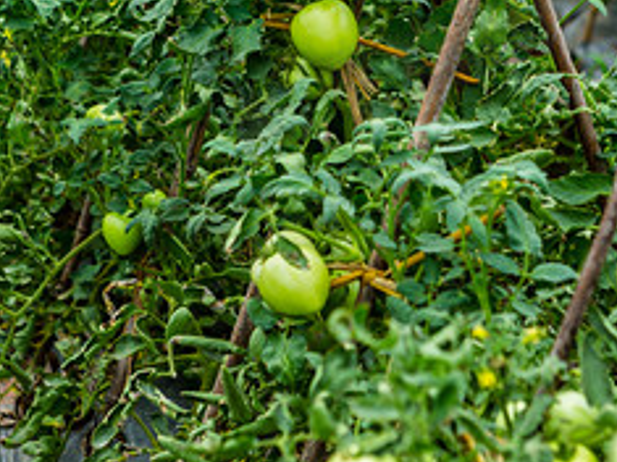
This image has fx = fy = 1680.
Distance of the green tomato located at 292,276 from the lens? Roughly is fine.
The camera is 1.3 m from the green tomato located at 292,276.
